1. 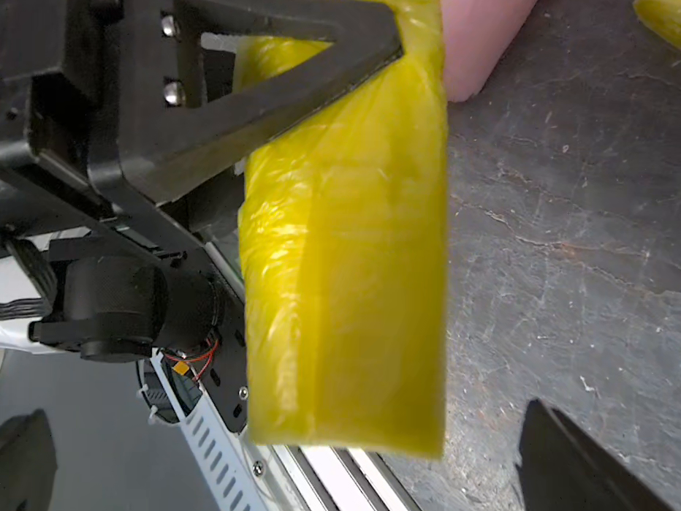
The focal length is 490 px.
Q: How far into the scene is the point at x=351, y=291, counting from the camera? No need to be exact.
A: about 12cm
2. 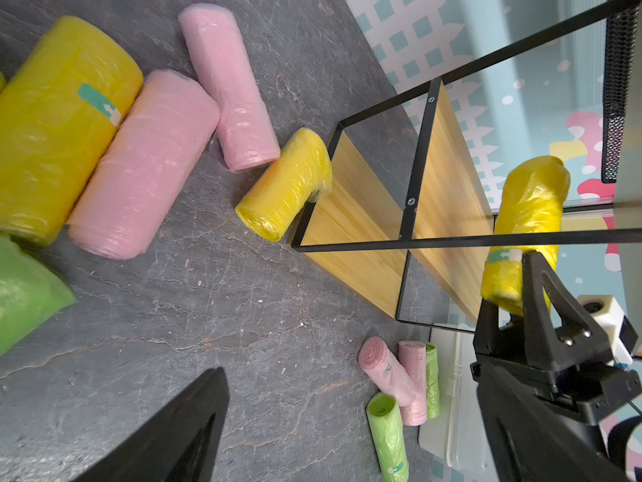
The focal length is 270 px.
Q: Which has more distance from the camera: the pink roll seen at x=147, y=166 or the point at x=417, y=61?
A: the point at x=417, y=61
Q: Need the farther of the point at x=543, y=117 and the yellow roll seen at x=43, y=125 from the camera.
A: the point at x=543, y=117
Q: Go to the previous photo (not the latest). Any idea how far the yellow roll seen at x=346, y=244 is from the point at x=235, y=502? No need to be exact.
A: about 35cm
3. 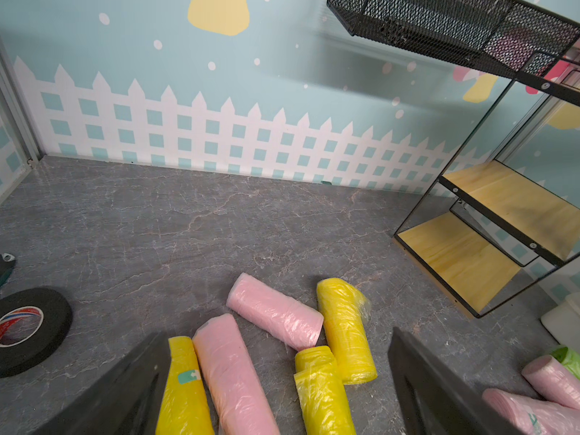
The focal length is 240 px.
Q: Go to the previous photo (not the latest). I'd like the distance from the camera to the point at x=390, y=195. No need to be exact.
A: about 55cm
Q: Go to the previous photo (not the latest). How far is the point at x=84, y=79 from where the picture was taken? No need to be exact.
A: about 19cm
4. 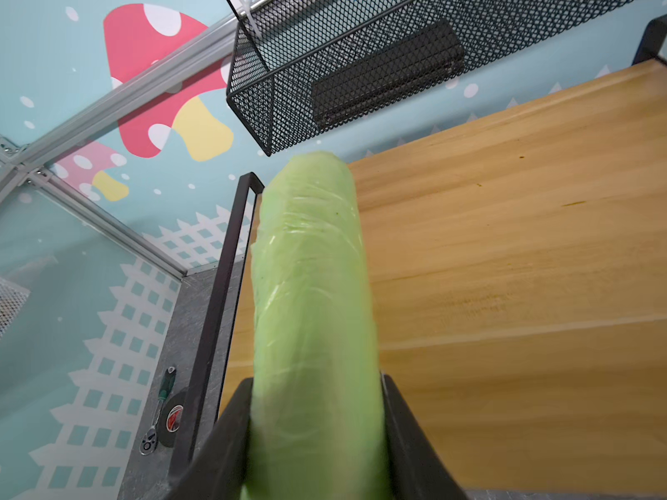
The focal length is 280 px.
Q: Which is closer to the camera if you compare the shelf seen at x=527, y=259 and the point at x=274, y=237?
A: the point at x=274, y=237
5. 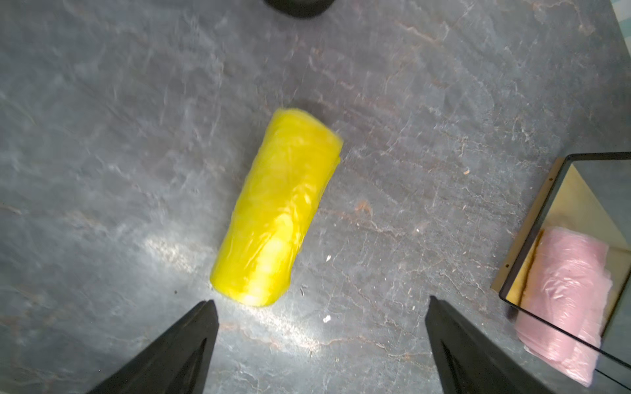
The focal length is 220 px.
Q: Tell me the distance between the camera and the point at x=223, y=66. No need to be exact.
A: about 17cm
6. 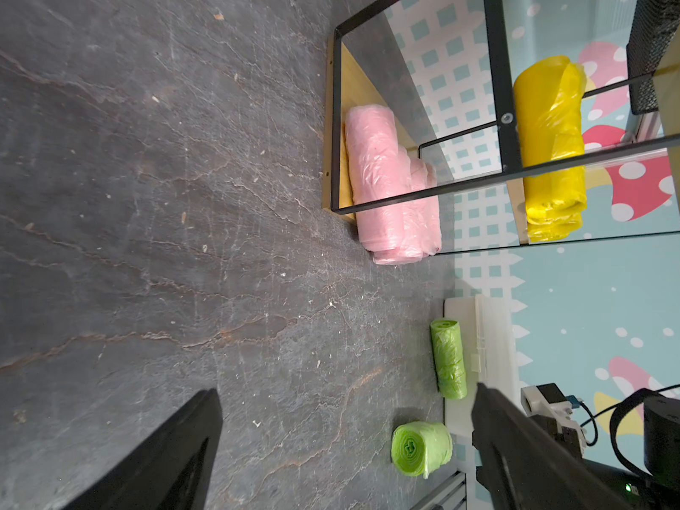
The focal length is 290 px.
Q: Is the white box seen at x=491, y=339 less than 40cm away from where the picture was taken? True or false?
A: false
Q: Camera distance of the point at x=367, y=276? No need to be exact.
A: about 36cm
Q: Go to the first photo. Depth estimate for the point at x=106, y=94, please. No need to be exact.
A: about 12cm
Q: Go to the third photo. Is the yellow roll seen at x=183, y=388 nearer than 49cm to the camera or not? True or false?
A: true
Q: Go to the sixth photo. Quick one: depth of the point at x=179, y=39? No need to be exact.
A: about 18cm
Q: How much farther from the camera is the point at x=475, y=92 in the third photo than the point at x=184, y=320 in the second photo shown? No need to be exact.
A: 37cm
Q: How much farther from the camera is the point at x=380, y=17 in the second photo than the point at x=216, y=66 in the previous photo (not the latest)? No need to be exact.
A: 32cm
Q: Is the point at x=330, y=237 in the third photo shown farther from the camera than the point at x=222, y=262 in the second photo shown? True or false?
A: true
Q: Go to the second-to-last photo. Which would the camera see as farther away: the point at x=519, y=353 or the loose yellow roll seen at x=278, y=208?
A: the point at x=519, y=353
